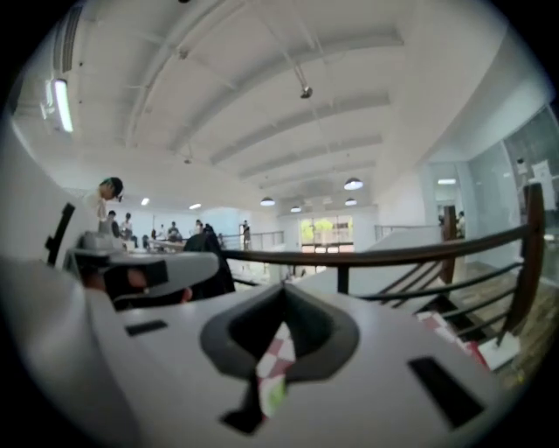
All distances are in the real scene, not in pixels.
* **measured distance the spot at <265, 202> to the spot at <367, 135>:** 12.9 feet
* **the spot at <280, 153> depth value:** 13.0 feet
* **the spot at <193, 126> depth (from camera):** 7.6 feet
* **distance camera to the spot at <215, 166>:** 13.6 feet
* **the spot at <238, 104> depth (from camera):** 6.7 feet
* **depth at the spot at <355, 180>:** 10.6 feet
